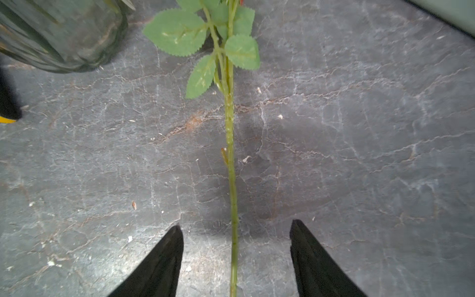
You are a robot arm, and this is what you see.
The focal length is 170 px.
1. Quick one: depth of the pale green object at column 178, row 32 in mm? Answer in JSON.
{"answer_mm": 117}
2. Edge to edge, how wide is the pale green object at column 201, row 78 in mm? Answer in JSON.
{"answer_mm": 16}
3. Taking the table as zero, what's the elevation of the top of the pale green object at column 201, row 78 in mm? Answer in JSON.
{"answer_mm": 32}
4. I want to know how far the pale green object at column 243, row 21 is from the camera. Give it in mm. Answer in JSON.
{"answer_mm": 138}
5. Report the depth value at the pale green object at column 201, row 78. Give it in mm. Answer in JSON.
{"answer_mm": 121}
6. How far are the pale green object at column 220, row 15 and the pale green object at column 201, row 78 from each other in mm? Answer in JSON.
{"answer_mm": 50}
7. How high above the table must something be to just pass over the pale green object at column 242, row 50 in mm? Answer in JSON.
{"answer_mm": 45}
